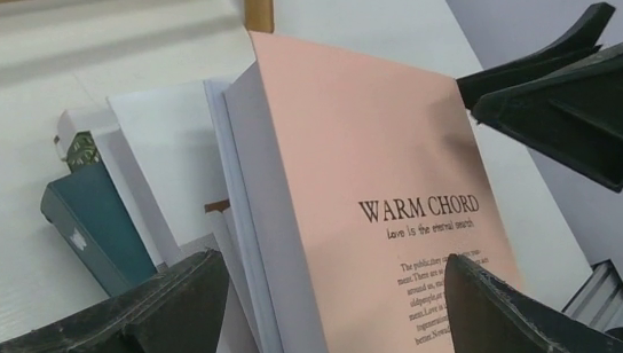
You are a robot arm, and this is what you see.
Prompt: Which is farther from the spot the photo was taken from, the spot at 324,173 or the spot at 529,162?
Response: The more distant is the spot at 529,162.

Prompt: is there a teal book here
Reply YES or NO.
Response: YES

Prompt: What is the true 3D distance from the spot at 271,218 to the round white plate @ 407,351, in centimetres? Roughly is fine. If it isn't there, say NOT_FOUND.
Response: NOT_FOUND

